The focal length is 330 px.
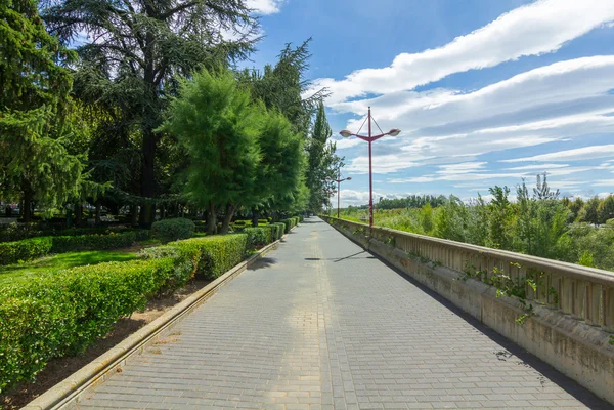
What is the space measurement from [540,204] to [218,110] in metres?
10.8

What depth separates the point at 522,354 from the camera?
14.0ft

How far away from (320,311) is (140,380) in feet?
11.5

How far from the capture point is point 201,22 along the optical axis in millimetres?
19844

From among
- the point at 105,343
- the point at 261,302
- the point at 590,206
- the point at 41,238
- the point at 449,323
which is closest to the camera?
the point at 105,343

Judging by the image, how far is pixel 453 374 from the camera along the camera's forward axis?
12.5 ft

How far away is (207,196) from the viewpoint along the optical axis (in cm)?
1334

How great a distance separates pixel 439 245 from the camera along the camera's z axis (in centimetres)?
786

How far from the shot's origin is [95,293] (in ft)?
12.8

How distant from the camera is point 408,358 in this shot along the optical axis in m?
4.28

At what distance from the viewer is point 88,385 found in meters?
3.35

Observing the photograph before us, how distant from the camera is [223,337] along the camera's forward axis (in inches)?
196

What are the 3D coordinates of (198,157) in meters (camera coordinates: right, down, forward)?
(-4.14, -1.81, 12.64)

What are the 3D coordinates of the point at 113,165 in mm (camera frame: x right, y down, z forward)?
(-10830, -2200, 18562)

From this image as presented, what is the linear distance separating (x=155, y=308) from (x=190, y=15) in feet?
64.2

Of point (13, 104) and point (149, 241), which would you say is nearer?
point (13, 104)

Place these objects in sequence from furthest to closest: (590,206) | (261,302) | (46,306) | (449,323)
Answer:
(590,206), (261,302), (449,323), (46,306)

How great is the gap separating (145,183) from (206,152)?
1154 cm

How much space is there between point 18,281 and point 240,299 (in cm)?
410

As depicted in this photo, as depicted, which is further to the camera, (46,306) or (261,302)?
(261,302)

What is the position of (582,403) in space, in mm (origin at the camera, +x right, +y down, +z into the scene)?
(2585, 1856, 3115)

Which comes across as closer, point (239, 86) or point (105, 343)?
point (105, 343)

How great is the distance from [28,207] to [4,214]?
36.1 metres
